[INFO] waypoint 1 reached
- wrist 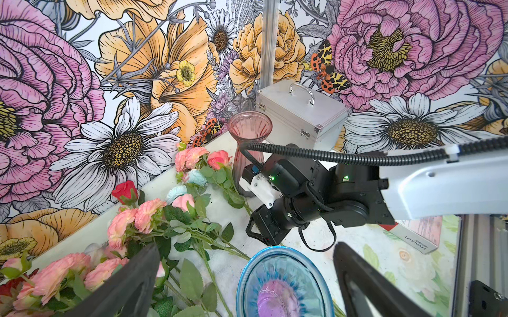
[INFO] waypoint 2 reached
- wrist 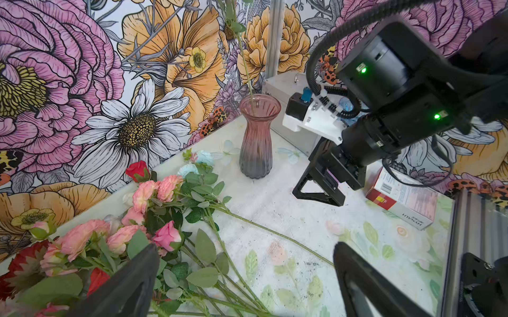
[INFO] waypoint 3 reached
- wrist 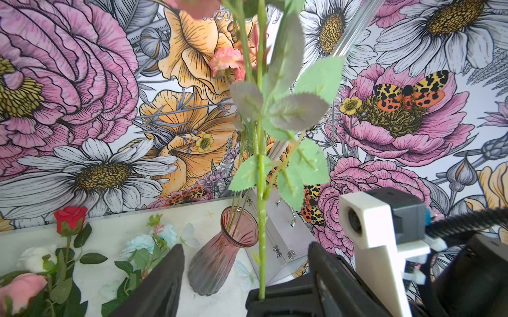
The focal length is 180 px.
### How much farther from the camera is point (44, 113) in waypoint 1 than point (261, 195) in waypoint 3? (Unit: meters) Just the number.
0.202

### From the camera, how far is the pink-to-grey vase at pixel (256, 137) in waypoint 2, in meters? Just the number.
0.449

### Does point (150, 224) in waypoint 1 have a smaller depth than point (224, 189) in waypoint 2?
yep

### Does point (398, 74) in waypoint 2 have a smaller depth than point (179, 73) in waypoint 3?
yep

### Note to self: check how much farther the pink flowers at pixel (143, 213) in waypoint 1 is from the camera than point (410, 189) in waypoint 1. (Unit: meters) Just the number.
0.205

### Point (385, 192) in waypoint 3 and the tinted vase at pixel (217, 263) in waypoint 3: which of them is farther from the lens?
tinted vase at pixel (217, 263) in waypoint 3

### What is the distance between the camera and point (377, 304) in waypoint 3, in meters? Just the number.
0.060

